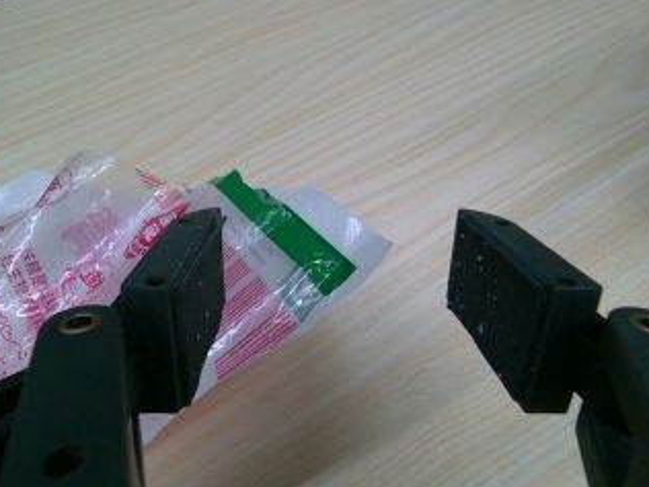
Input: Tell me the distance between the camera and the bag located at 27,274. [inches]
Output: 6
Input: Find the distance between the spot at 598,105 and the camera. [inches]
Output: 9
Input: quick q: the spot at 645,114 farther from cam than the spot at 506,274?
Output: Yes.
